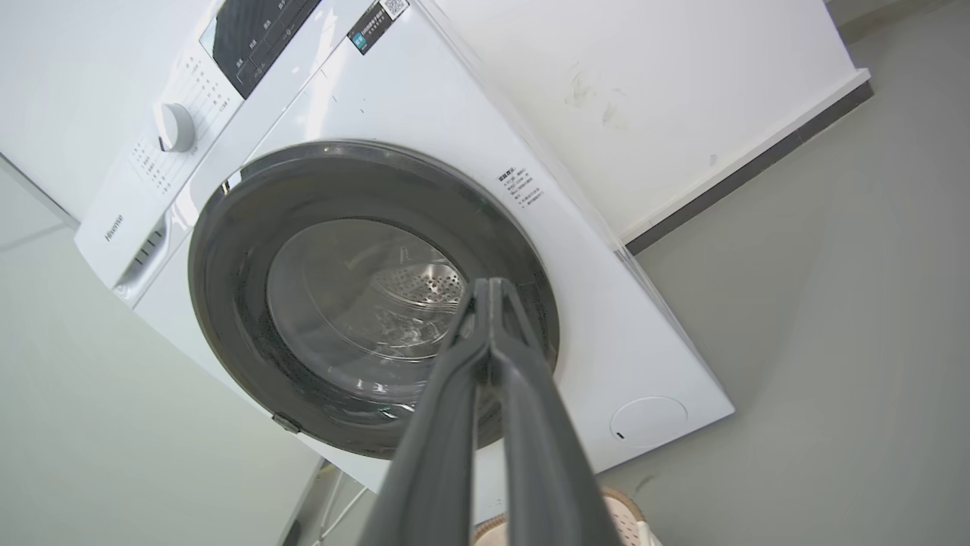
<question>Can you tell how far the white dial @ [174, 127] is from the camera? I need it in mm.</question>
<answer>It's 413 millimeters away.</answer>
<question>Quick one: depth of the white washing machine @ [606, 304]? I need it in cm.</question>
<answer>The white washing machine @ [606, 304] sits about 48 centimeters away.</answer>
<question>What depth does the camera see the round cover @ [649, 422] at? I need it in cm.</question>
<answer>Depth: 57 centimeters.</answer>
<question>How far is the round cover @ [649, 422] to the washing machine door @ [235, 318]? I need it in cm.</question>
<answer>I'd say 62 centimeters.</answer>
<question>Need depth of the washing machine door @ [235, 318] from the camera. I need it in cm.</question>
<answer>Roughly 51 centimeters.</answer>
